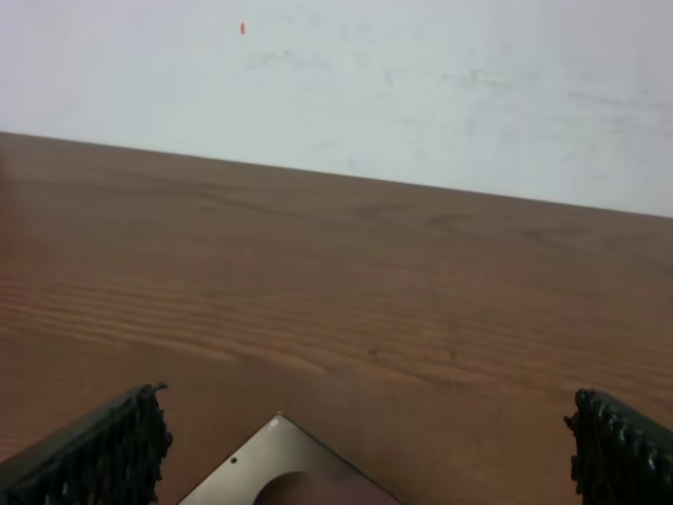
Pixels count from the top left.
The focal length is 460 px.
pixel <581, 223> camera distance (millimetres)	555
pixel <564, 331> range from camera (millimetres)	372
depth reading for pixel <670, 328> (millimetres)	384
